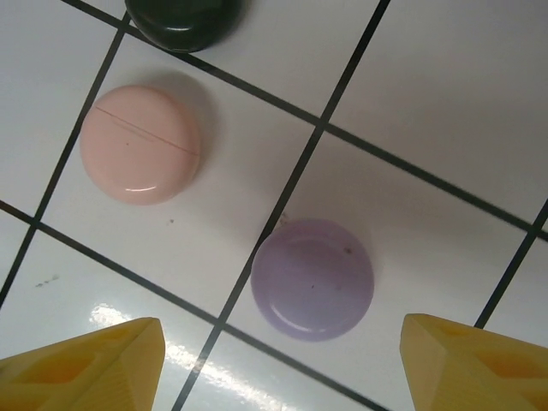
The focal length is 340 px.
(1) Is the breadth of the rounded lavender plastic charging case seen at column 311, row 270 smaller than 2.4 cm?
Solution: No
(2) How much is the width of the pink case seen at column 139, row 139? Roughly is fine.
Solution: 5 cm
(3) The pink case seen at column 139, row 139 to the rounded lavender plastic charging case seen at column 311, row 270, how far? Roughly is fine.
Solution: 8 cm
